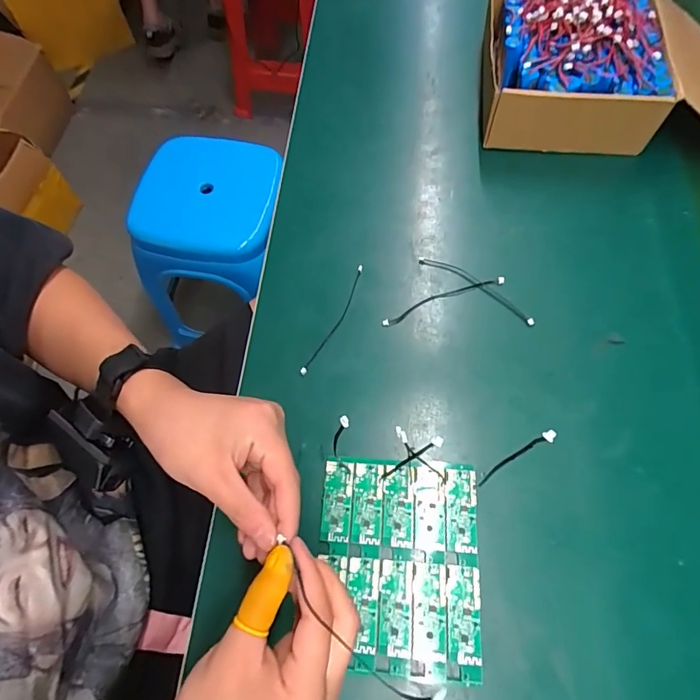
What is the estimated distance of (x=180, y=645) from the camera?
17.04 inches

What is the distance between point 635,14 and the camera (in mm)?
470

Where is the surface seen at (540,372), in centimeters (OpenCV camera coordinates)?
(17.1, 2.0, 39.7)

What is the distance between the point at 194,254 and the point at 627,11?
705mm

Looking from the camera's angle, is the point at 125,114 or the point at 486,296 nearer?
the point at 486,296

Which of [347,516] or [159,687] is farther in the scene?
[159,687]

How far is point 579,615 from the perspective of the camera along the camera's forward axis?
12.62 inches

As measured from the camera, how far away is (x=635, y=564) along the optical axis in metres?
0.33

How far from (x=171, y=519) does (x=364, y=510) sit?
27.9 centimetres

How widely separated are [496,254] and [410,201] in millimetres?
111

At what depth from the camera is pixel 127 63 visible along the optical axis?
1520 mm

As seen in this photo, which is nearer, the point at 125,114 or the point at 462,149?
the point at 462,149

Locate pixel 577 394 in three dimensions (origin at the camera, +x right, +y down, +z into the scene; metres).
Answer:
(0.199, 0.039, 0.387)

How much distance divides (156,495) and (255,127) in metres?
1.39

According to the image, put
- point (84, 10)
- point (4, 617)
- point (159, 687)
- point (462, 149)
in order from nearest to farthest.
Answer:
point (4, 617) → point (159, 687) → point (462, 149) → point (84, 10)

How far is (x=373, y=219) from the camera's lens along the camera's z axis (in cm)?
47.7

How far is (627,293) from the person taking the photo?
0.43 m

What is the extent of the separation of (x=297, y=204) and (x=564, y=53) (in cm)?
31.3

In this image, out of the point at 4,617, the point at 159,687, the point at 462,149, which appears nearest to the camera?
the point at 4,617

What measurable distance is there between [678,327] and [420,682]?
37.3cm

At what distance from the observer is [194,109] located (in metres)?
1.54

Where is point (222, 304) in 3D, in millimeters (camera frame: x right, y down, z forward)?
(-355, -127, 1230)

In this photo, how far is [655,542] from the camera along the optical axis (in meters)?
0.33
